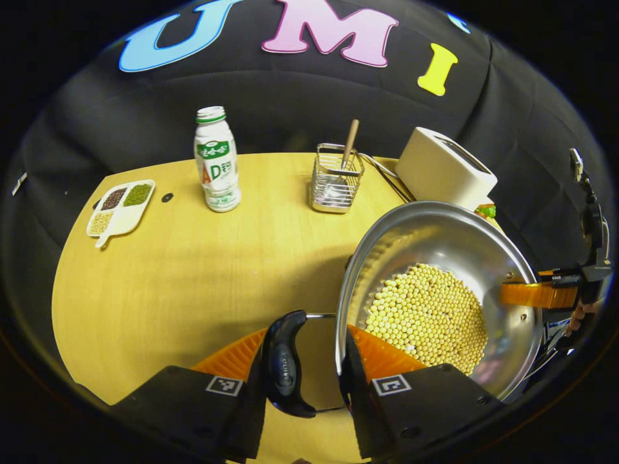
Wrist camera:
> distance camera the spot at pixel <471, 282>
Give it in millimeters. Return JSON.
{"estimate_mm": 208}
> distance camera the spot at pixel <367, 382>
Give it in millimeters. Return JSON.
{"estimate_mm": 64}
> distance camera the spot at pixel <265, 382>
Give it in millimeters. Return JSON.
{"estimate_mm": 74}
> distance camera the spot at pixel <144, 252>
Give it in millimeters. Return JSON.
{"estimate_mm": 258}
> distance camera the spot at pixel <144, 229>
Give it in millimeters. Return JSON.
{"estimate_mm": 288}
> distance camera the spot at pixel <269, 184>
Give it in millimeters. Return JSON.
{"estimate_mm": 410}
